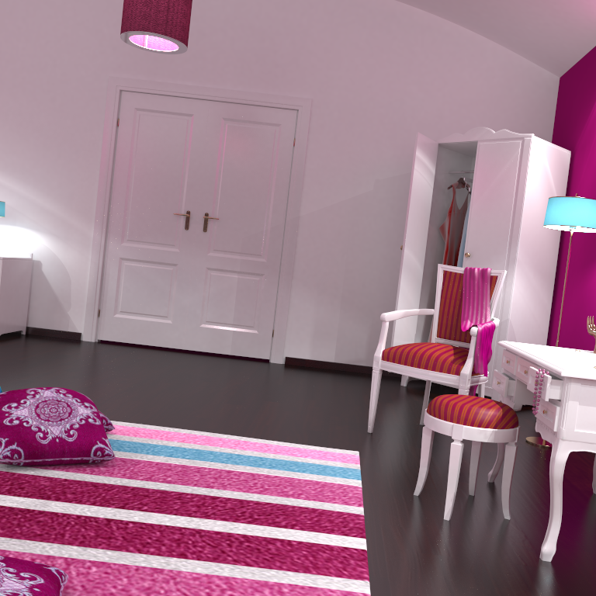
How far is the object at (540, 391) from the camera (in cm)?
216.1
